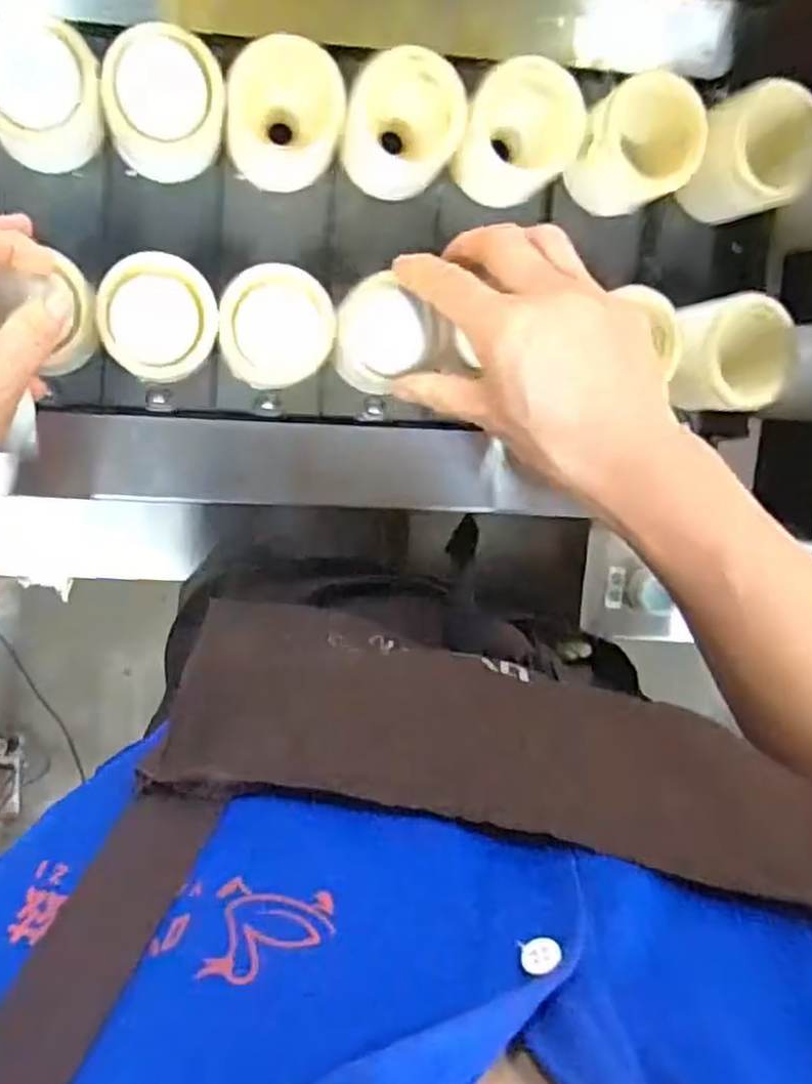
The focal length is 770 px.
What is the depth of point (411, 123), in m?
0.384
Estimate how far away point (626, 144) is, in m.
0.394
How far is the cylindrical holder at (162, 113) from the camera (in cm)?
39.7
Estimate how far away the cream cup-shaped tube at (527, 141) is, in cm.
41.3
